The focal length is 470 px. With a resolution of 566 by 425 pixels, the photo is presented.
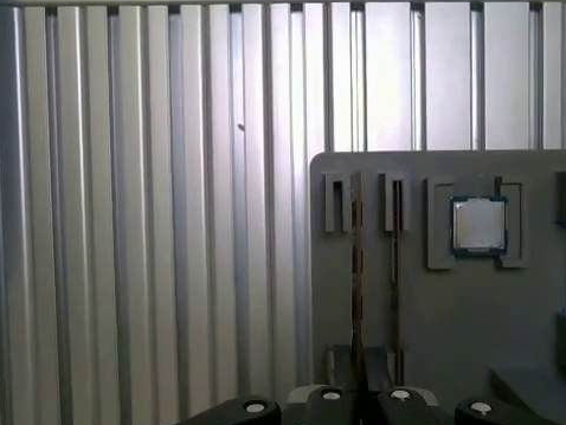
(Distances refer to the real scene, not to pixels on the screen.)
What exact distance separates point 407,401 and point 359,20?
25.8 centimetres

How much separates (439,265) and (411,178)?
5.8 centimetres

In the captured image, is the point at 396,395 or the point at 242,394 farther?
the point at 242,394

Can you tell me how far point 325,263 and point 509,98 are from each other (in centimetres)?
16.2

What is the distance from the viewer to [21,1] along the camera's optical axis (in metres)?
0.313

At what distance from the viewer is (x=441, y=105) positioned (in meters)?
0.297

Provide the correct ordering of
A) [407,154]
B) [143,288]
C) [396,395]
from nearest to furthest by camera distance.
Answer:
[396,395], [407,154], [143,288]

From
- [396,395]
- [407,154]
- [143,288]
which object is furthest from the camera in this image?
[143,288]

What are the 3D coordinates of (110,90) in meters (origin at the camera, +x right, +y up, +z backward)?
(-0.111, 0.079, -0.313)

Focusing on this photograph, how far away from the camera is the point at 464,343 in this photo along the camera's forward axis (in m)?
0.293

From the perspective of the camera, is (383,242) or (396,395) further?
(383,242)

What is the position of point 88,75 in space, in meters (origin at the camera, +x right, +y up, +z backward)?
(-0.125, 0.089, -0.313)

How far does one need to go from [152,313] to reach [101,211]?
0.245 feet

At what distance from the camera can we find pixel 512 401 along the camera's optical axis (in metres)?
0.263

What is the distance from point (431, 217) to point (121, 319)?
0.212m

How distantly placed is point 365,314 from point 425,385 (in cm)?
6.2

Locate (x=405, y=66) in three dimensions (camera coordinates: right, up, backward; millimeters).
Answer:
(80, 95, -299)

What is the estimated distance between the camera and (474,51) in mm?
295

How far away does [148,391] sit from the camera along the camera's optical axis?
317mm

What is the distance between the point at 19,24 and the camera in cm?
31.5

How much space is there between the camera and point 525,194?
27.9 centimetres

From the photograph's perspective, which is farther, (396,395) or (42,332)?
(42,332)

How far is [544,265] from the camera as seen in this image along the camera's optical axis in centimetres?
28.8
